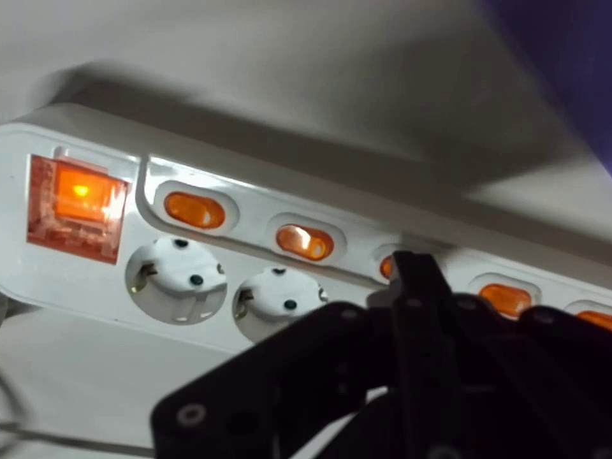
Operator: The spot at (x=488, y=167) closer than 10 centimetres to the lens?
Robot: No
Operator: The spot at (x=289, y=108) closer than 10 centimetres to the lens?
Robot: No
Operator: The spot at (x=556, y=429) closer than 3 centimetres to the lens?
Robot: No
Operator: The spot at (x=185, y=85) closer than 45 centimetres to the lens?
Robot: Yes
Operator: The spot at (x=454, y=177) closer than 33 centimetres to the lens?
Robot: Yes
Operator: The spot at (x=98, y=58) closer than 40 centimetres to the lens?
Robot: Yes
